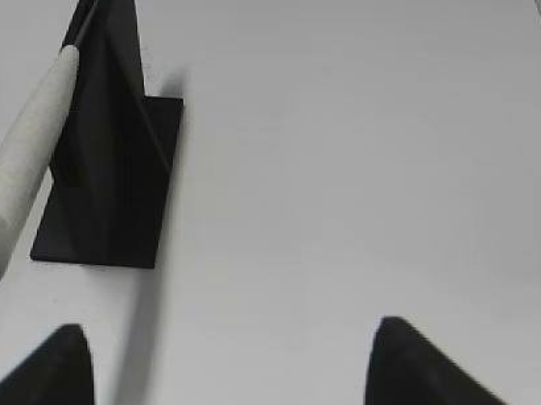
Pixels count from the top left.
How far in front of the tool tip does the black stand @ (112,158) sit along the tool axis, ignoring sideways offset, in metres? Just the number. 0.291
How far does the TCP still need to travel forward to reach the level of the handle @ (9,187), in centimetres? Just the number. 14.4
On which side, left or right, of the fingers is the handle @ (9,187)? left
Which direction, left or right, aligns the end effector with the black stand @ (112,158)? left
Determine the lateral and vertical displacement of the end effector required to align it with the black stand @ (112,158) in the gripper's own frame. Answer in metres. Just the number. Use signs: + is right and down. [-0.070, 0.050]
